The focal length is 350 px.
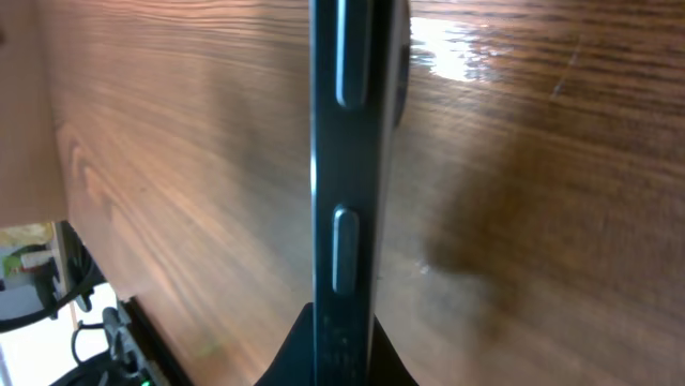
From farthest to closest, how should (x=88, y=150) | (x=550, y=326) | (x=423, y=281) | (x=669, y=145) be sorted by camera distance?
1. (x=88, y=150)
2. (x=423, y=281)
3. (x=550, y=326)
4. (x=669, y=145)

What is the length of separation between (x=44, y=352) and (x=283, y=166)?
3028mm

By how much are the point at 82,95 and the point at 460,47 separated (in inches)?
20.88

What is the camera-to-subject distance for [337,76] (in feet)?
0.157

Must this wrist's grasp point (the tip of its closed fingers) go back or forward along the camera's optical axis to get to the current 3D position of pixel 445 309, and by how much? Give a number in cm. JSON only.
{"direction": "forward", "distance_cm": 4.4}

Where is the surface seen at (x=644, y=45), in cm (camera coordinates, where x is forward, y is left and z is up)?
(8.6, -7.6, 3.6)

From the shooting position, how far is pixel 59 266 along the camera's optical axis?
1.666m

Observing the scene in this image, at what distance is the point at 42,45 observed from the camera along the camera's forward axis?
592mm

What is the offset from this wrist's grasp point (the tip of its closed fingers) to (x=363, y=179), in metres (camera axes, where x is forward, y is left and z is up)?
(-0.042, -0.004, 0.037)

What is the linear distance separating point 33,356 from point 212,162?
116.65 inches

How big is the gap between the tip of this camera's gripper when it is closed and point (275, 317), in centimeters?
14.9

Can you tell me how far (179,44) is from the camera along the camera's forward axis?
0.823 feet

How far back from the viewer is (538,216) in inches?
4.29

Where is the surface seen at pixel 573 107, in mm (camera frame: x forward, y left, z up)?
(98, -66, 24)

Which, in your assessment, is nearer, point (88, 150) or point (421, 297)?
point (421, 297)

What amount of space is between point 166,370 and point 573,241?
0.433 m

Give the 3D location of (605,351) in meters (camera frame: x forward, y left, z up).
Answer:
(0.103, -0.080, -0.048)

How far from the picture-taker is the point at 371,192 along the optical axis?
53 millimetres

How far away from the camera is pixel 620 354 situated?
0.101m

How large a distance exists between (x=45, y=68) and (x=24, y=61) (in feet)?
0.092

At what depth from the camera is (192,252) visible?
0.304 m

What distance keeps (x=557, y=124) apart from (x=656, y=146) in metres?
0.023

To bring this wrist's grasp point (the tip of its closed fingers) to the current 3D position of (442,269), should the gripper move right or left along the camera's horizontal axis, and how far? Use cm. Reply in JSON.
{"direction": "right", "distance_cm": 4.1}

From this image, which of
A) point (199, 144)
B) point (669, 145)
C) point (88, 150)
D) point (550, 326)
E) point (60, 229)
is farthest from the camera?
point (60, 229)

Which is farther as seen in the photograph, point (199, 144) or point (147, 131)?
point (147, 131)

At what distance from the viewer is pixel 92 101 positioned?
438 mm
